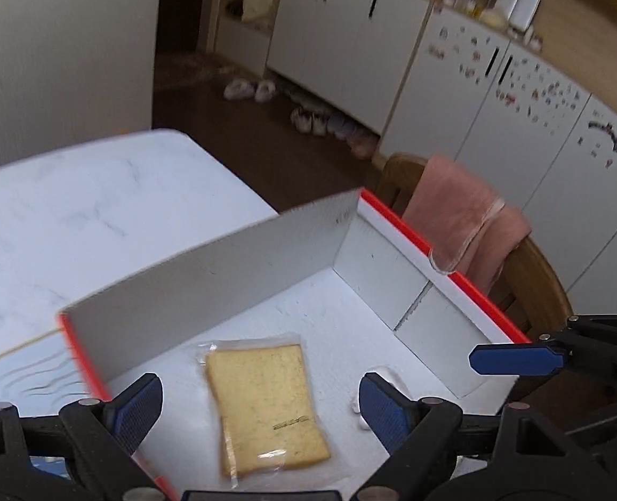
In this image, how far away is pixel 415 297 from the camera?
14.36 inches

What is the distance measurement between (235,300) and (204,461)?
5.57 inches

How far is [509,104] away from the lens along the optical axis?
153.3cm

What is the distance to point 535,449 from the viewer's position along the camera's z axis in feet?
0.266

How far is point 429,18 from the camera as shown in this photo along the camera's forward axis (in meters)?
1.631

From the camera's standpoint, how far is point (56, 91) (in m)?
0.974

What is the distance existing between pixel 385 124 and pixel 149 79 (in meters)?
1.286

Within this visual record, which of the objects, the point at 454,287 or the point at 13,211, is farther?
the point at 13,211

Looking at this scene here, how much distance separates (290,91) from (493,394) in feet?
8.362

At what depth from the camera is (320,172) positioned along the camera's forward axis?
6.682 feet

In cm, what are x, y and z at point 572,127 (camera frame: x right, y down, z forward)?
(112.2, -53.6, 135.6)

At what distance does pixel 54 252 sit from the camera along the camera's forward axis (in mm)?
355

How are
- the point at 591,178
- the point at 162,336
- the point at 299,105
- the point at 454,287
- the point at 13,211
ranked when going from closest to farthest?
the point at 162,336
the point at 454,287
the point at 13,211
the point at 591,178
the point at 299,105

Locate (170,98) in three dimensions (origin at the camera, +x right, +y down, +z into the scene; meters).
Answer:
(-0.840, -0.980, 2.293)

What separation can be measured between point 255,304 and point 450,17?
1.800m

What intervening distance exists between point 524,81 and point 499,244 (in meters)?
1.307

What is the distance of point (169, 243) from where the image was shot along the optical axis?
40.9 cm

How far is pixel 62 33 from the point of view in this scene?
867 millimetres

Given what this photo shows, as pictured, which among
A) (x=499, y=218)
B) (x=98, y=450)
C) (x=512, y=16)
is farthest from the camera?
(x=512, y=16)

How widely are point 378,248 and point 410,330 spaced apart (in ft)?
0.283

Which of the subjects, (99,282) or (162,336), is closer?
(162,336)

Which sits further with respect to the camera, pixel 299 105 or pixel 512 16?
pixel 299 105

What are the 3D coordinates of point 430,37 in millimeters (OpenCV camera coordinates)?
(608, -1029, 1672)
